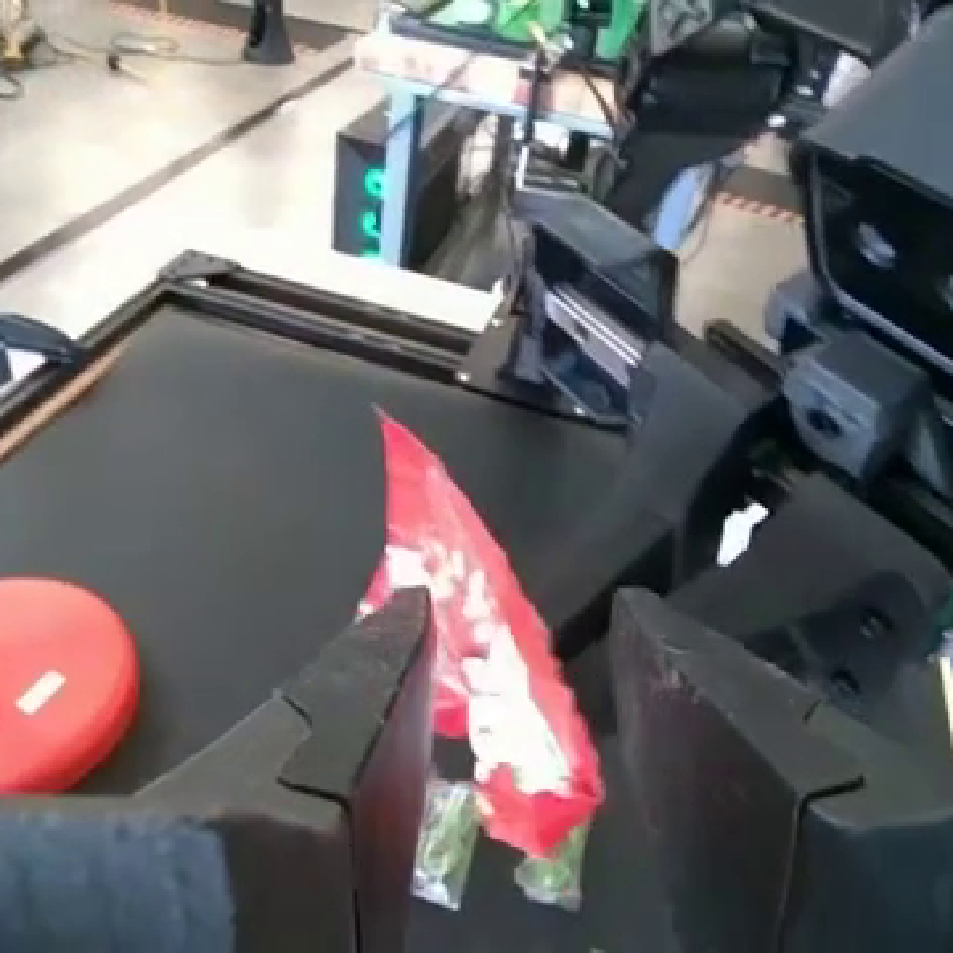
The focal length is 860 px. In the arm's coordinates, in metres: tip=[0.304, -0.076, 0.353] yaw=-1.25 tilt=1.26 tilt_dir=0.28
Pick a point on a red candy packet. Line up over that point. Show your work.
Red candy packet: pixel (475, 660)
Where the gripper would land: (499, 747)
Gap right in the picture ≈ -0.004 m
Gap up in the picture ≈ 0.013 m
Picture right, in the arm's axes = (cos(yaw), sin(yaw)) = (cos(-1.25), sin(-1.25)) = (0.315, -0.949)
Picture up, in the arm's axes = (-sin(yaw), cos(yaw)) = (0.949, 0.315)
Move = gap right * picture right + gap up * picture up = -0.004 * (0.315, -0.949) + 0.013 * (0.949, 0.315) = (0.011, 0.008) m
Target = tip + move = (0.304, -0.076) + (0.011, 0.008) = (0.315, -0.068) m
Distance to move = sqrt(0.011^2 + 0.008^2) = 0.014 m
Lined up before moving (within 0.02 m)? 0.014 < 0.02, so yes
